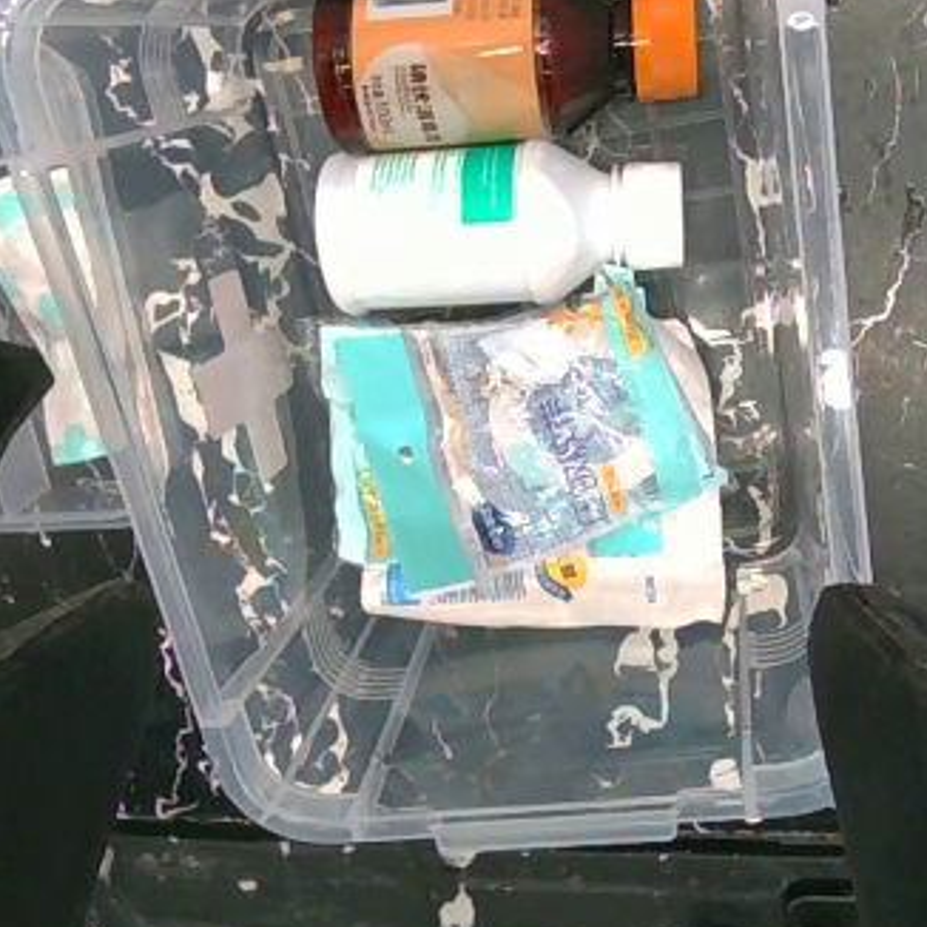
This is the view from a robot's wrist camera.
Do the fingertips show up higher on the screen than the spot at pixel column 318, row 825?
Yes

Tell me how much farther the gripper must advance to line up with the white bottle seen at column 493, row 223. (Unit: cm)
Around 16.0 centimeters

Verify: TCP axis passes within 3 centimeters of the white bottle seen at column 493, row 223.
No

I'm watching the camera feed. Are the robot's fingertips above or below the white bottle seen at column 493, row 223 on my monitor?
Below

